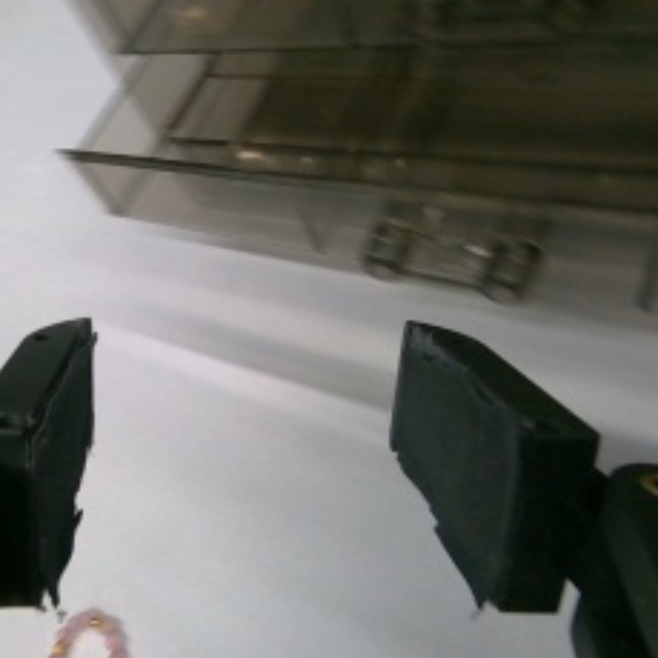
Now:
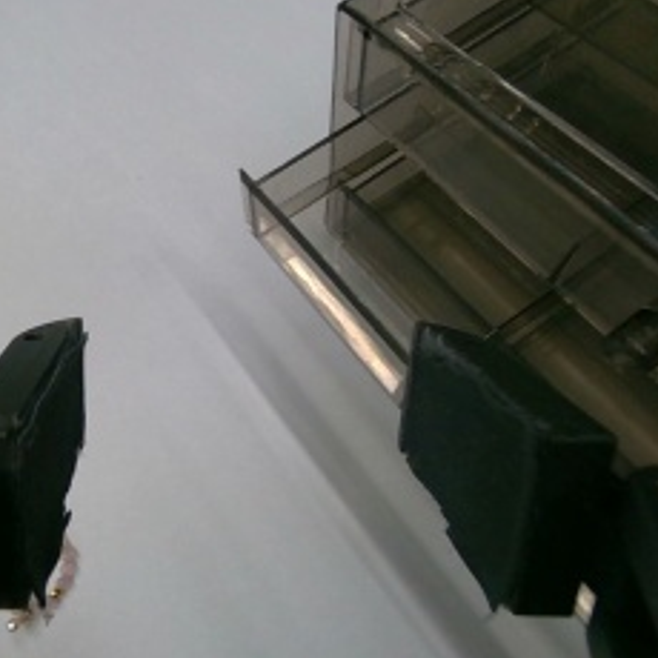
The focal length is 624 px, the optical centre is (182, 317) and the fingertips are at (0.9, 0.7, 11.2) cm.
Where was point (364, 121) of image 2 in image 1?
[154, 58]
